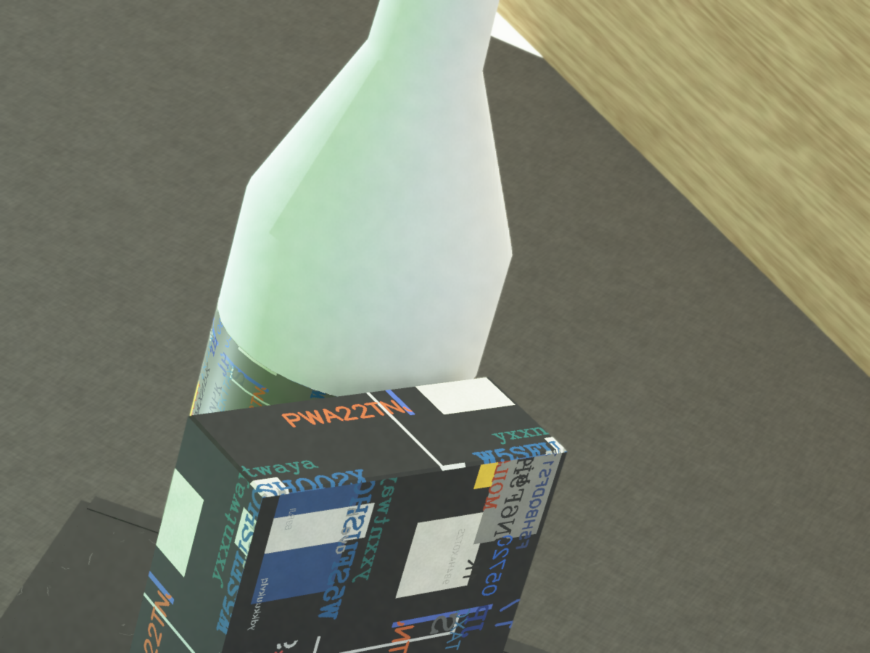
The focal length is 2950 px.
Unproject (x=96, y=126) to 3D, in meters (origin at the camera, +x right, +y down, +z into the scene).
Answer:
(-0.551, -0.324, 4.799)

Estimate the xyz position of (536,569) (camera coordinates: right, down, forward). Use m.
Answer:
(0.136, 0.326, 3.967)

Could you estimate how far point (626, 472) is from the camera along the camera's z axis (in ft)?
13.955

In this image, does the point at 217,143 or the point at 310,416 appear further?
the point at 217,143

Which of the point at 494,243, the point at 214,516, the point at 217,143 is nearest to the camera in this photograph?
the point at 214,516

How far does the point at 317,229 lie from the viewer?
2.585 feet

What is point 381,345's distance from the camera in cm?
79.5

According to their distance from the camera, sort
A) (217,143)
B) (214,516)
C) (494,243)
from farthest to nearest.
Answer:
1. (217,143)
2. (494,243)
3. (214,516)

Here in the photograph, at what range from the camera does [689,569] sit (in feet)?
13.340

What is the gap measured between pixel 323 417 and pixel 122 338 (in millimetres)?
3480

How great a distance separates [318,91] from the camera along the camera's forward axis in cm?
514.1

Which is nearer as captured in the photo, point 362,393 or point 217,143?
point 362,393

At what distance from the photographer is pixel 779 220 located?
491.0cm

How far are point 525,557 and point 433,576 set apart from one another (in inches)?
1.22

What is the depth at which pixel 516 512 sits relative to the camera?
79.0cm

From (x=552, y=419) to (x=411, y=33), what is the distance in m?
3.569

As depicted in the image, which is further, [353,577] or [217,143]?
[217,143]

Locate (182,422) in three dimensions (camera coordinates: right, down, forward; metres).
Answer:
(-0.348, 0.132, 4.066)

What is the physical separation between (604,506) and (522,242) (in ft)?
2.557

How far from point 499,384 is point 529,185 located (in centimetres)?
71.8

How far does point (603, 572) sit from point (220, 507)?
10.762 ft

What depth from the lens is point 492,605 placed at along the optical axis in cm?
80.5

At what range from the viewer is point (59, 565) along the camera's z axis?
0.967m
